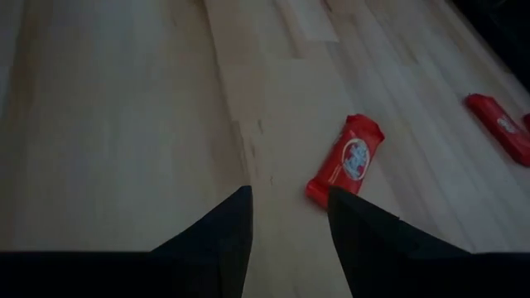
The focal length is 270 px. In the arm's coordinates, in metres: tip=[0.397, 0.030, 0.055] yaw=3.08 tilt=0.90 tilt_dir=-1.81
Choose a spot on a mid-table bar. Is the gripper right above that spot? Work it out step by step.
Mid-table bar: pixel (346, 159)
Spot straight below the gripper: (261, 234)
Error right in the picture ~ 0.061 m
Error up in the picture ~ 0.056 m
Picture right, in the arm's axes = (cos(yaw), sin(yaw)) = (cos(3.08), sin(3.08)) = (-0.998, 0.062)
Picture up, in the arm's axes = (-sin(yaw), cos(yaw)) = (-0.062, -0.998)
Move = error right * picture right + error up * picture up = 0.061 * (-0.998, 0.062) + 0.056 * (-0.062, -0.998) = (-0.064, -0.052) m
Goal = tip + move = (0.397, 0.030) + (-0.064, -0.052) = (0.333, -0.022) m
Distance to move = sqrt((-0.064)**2 + (-0.052)**2) = 0.082 m
Lined up (within 0.02 m)? 0.082 >= 0.02, so no
